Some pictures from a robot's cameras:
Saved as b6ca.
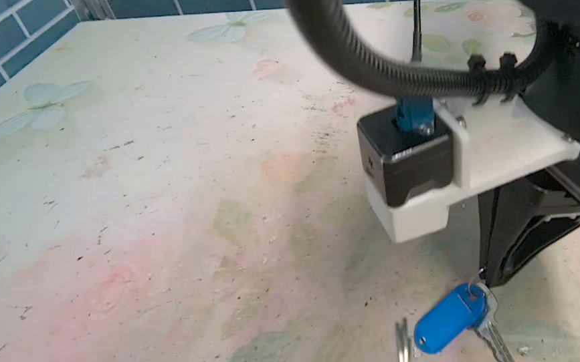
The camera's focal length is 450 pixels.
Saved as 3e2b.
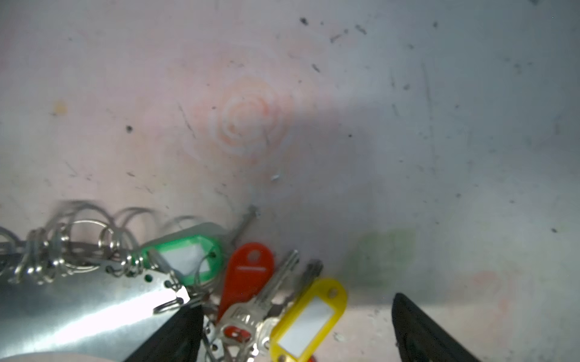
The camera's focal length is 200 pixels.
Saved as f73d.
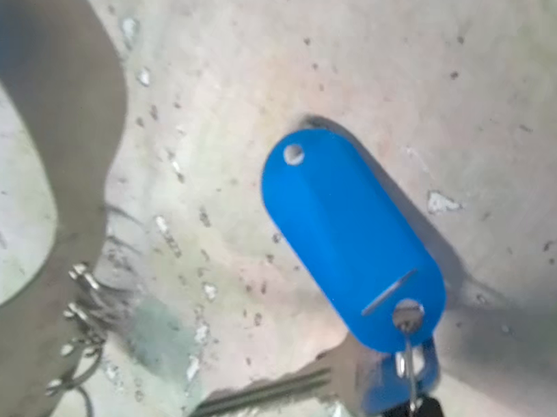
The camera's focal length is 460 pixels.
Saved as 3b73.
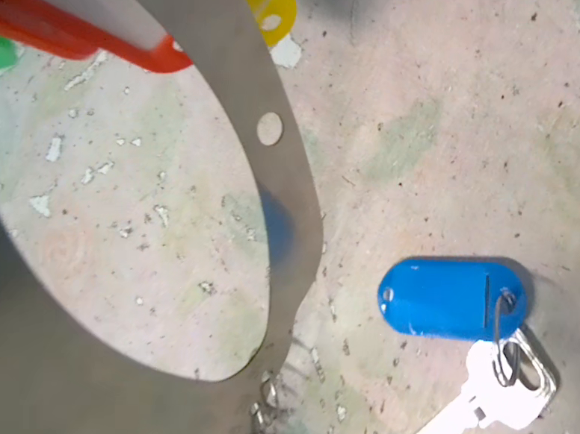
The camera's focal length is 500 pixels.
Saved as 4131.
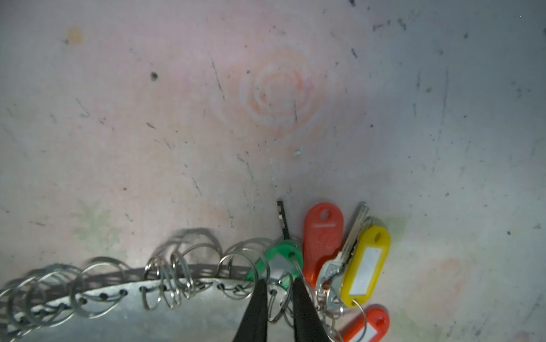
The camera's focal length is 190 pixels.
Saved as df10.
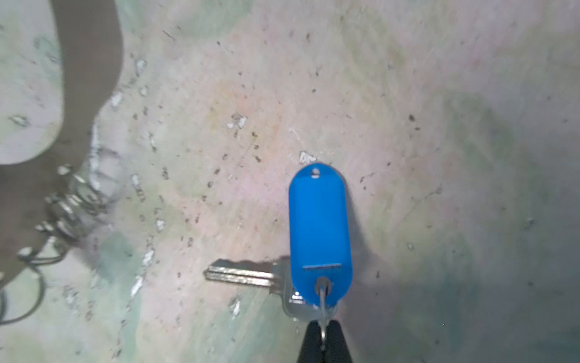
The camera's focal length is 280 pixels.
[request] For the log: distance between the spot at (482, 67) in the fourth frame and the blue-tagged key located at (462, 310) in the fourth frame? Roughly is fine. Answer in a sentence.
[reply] A straight line from the spot at (482, 67) in the fourth frame to the blue-tagged key located at (462, 310) in the fourth frame would be 7 centimeters long.
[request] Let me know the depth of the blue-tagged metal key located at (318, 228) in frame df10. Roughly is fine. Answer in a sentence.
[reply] Looking through the camera, the blue-tagged metal key located at (318, 228) in frame df10 is about 10 centimeters away.
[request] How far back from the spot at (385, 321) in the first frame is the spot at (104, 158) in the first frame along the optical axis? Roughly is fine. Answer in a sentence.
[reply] The distance from the camera to the spot at (104, 158) in the first frame minus the distance to the spot at (385, 321) in the first frame comes out to 20 centimeters.
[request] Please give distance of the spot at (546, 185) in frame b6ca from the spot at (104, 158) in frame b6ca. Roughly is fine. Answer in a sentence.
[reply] The straight-line distance between the spot at (546, 185) in frame b6ca and the spot at (104, 158) in frame b6ca is 42 centimeters.
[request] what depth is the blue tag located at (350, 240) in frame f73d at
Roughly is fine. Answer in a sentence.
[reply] The range from the camera to the blue tag located at (350, 240) in frame f73d is 9 centimeters.
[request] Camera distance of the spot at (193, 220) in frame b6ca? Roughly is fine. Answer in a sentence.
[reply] The distance between the camera and the spot at (193, 220) in frame b6ca comes out to 40 centimeters.
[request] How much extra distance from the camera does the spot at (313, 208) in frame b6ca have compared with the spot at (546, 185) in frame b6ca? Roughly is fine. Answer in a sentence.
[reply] The distance from the camera to the spot at (313, 208) in frame b6ca minus the distance to the spot at (546, 185) in frame b6ca comes out to 18 centimeters.
